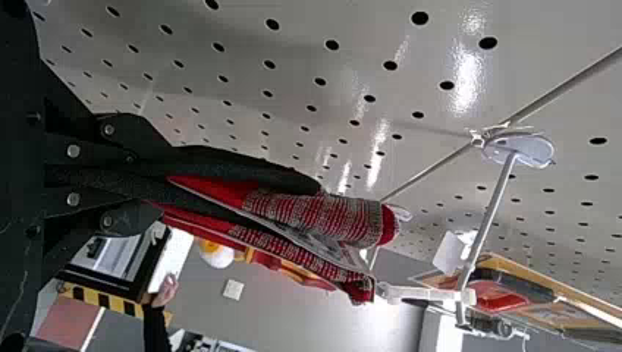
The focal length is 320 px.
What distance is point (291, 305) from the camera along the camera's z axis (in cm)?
262.8

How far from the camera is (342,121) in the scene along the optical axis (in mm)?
207

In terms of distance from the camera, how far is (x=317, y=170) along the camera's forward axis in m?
0.302

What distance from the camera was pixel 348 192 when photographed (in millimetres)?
338

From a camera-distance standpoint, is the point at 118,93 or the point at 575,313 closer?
the point at 118,93

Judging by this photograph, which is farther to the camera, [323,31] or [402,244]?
[402,244]

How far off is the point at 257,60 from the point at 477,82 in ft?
0.366

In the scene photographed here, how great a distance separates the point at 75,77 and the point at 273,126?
0.553ft

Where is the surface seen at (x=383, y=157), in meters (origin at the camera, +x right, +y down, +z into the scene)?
(0.055, -0.013, 0.240)

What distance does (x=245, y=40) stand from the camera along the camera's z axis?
161mm

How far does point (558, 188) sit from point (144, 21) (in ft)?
0.897

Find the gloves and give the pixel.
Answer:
[316,216]

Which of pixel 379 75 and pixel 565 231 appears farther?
pixel 565 231

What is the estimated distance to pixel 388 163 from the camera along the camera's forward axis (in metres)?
0.247

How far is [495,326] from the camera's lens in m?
0.488

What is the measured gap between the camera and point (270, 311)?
261.1 centimetres

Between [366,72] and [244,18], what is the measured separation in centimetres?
6.4

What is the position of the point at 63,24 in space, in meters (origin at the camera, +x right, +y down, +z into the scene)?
(-0.151, -0.092, 0.192)
